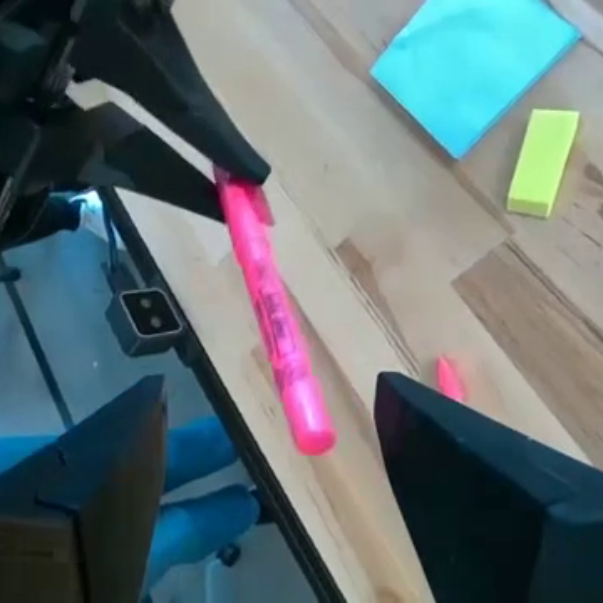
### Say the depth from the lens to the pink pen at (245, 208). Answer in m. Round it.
approx. 0.16 m

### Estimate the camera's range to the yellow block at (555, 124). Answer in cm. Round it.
approx. 26 cm

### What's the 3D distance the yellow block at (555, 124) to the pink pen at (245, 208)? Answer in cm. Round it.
approx. 19 cm

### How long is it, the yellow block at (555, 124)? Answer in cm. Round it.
approx. 5 cm

